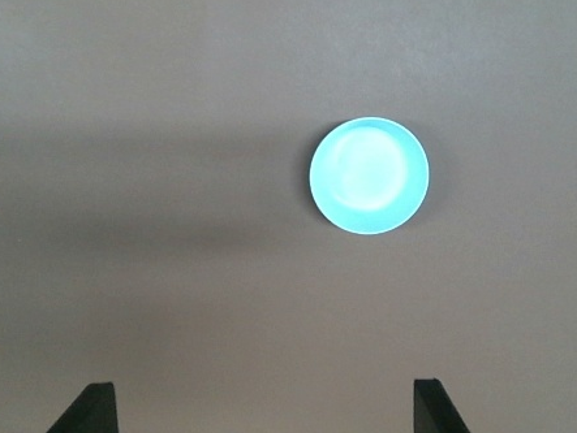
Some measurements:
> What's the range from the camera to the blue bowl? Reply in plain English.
Maybe 53.8 centimetres.
